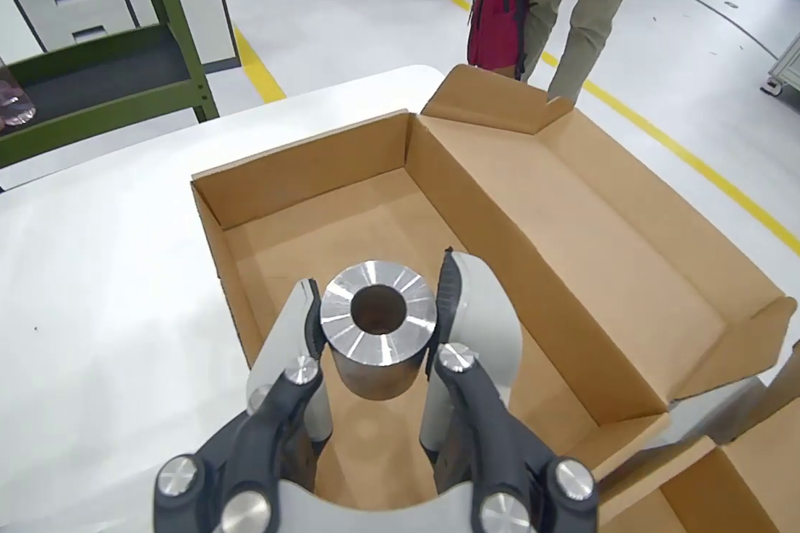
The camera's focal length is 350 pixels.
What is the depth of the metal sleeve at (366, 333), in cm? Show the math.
Real size ~ 3.5 cm
Edges: (329, 345), (436, 313)
Size in the image = sqrt((436 - 329)**2 + (345 - 313)**2) = 112 px
Distance = focal length * real size / size in the image = 350 * 3.5 / 112 = 10.9 cm
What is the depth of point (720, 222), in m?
1.208
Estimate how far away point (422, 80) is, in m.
0.478
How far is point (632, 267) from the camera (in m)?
0.294
